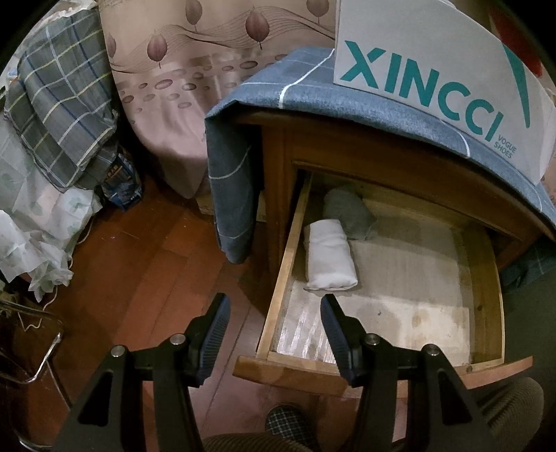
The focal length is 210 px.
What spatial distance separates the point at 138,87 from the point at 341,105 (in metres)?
0.593

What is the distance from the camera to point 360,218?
0.301 meters

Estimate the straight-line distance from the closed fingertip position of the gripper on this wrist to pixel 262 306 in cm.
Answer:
41.1

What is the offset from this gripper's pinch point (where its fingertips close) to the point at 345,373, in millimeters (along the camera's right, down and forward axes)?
(28, 18, -61)

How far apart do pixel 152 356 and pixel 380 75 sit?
22.6cm

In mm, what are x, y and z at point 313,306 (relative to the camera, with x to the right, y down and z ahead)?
(51, 87, 265)

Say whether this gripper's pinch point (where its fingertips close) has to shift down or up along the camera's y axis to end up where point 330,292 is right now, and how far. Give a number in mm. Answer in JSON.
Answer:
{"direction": "down", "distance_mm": 36}

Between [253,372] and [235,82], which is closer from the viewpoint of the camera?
[253,372]

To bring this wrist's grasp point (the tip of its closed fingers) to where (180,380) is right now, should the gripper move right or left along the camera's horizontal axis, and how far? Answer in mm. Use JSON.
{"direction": "left", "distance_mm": 30}

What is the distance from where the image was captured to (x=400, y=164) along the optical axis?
0.163 meters

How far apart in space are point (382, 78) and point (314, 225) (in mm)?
196

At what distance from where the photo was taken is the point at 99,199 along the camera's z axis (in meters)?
0.640

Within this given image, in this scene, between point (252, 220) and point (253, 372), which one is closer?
point (253, 372)

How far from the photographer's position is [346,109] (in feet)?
0.329

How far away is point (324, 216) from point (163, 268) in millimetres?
494

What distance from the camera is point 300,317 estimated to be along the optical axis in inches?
10.13

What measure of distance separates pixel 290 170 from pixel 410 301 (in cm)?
25.1

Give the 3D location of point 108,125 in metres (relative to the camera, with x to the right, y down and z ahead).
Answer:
(-0.558, -0.382, 0.476)

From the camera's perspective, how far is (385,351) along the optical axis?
6.5cm

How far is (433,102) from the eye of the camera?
113 millimetres

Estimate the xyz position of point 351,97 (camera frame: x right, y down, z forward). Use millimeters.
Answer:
(47, -87, 104)

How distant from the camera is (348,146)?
0.170 metres

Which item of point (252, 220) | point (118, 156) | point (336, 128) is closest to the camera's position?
point (336, 128)

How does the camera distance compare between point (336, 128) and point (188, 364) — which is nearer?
point (188, 364)

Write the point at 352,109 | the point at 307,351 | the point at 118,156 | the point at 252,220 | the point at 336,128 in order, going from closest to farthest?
the point at 352,109, the point at 336,128, the point at 307,351, the point at 252,220, the point at 118,156

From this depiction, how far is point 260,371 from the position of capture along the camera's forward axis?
117 millimetres

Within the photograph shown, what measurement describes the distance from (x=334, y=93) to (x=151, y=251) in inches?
26.34
